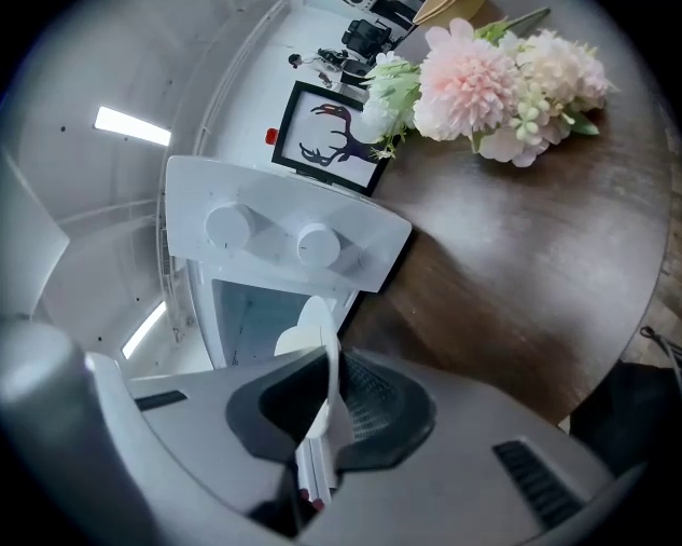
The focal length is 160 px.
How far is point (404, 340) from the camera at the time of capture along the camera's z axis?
17.0 cm

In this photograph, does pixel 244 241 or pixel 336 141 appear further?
pixel 336 141

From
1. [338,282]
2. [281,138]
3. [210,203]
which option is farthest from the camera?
[281,138]

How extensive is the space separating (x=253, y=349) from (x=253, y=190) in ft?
1.429

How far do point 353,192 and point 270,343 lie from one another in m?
0.462

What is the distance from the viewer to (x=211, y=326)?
0.223 m

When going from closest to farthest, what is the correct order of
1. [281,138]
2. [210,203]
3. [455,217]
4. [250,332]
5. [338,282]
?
[210,203]
[455,217]
[338,282]
[281,138]
[250,332]

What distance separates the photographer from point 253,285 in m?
0.202

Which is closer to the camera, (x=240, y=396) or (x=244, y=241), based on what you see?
(x=240, y=396)

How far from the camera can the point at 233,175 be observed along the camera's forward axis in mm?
101

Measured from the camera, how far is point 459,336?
0.115 metres

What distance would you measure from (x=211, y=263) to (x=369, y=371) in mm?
168

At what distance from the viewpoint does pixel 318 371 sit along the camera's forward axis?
89mm

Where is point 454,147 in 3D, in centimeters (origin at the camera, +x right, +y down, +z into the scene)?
(12.9, -14.2, 13.5)

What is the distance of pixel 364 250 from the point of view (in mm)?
168

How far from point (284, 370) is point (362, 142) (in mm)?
338

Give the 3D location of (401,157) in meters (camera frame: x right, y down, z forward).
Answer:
(0.100, -0.191, 0.226)

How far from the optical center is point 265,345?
0.430m

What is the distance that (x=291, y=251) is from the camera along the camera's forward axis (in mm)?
150

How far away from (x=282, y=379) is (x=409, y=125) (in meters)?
0.301

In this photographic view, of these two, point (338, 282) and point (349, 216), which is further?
point (338, 282)

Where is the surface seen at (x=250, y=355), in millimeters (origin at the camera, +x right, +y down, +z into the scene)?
(-241, 222, 378)

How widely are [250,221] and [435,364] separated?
0.673ft
